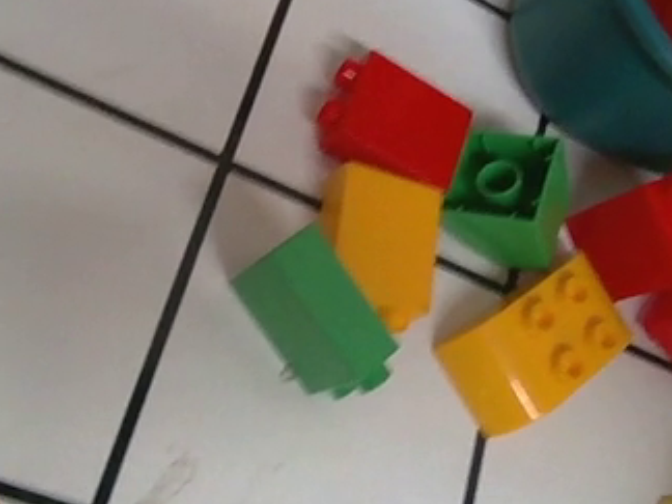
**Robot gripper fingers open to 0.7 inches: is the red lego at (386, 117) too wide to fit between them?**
Yes.

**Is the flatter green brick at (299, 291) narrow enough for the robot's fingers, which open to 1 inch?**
No.

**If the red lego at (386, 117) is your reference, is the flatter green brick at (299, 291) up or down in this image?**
down

